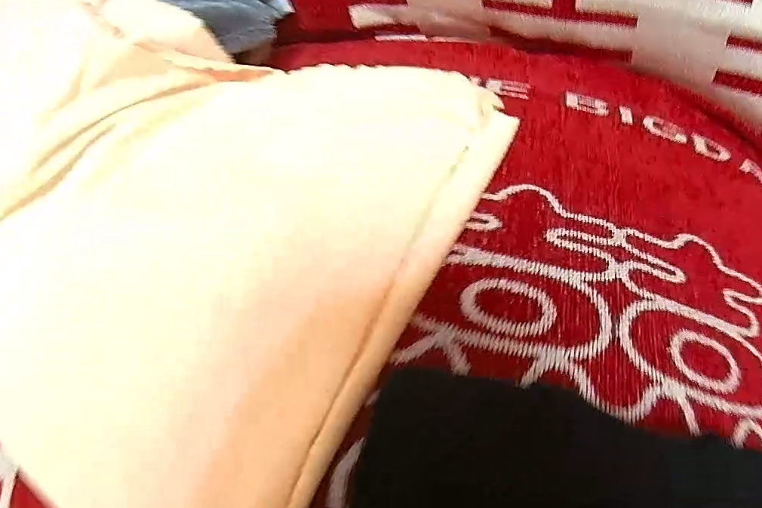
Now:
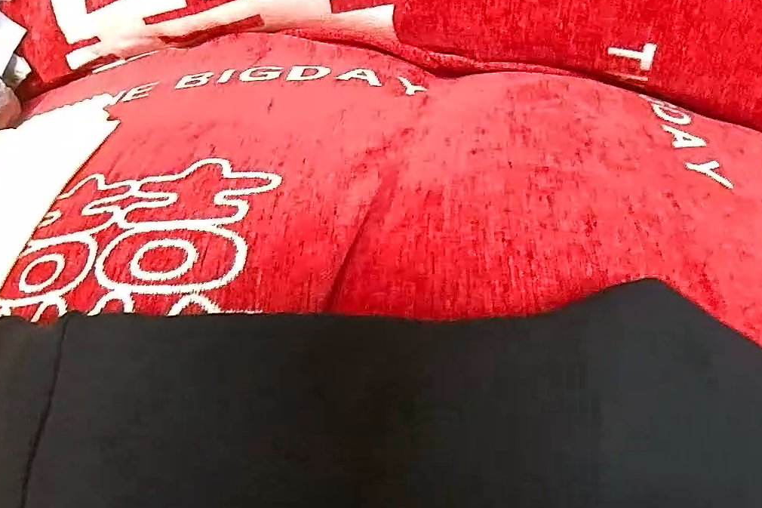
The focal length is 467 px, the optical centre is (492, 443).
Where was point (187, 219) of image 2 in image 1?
[710, 313]
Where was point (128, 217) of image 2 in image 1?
[635, 280]
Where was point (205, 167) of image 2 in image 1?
[693, 246]
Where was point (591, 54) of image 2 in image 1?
out of view
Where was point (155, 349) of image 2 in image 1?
out of view
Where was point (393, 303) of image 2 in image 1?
out of view
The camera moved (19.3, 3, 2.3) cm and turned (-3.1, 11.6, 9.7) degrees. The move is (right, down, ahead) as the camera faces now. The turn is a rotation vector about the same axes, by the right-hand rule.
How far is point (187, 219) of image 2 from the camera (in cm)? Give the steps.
Same point in image 1: (710, 313)
Lens distortion: too large to triangulate
Estimated depth ≈ 17.1 cm
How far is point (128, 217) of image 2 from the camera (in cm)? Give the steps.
Same point in image 1: (635, 280)
Lens distortion: too large to triangulate
Estimated depth ≈ 16.1 cm
